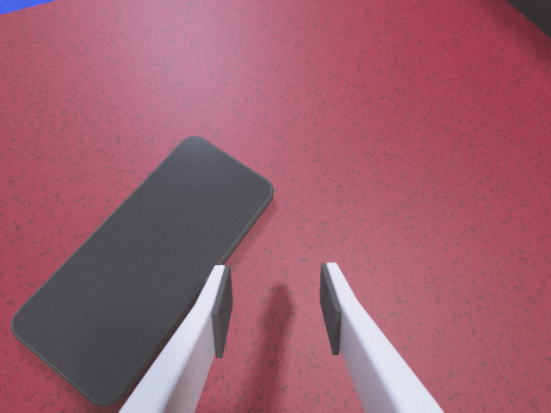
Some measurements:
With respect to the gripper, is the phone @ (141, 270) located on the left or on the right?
From what I can see, left.
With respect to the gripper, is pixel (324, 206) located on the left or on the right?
From what I can see, right.
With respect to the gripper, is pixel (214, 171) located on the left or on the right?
From what I can see, left.
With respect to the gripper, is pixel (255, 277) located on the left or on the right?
From what I can see, left.
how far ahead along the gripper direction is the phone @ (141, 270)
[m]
Roughly 0.033 metres ahead of the tips.
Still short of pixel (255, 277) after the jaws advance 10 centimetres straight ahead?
Nope
